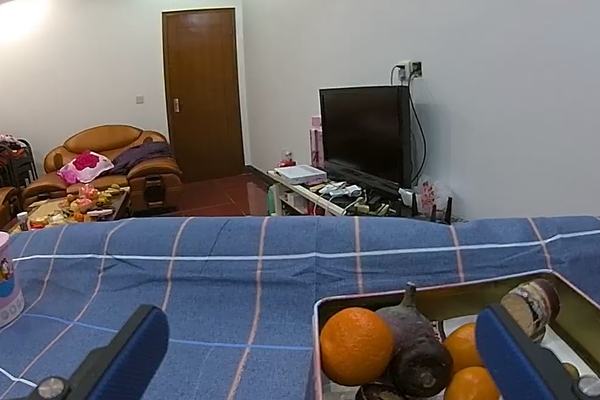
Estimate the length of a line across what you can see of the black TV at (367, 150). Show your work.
True span ≈ 48.7 cm
Opposite edges: (364, 87), (369, 187)
Span in pixels = √((369 − 364)² + (187 − 87)²) = 100 px
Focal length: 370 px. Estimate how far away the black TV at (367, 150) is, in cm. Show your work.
Distance = focal length × true span / span in pixels = 370 × 48.7 / 100 = 180.2 cm
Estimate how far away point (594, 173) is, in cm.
90.4
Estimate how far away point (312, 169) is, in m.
2.302
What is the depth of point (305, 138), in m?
2.893
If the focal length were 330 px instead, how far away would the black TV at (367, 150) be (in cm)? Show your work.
Distance = focal length × true span / span in pixels = 330 × 48.7 / 100 = 160.7 cm
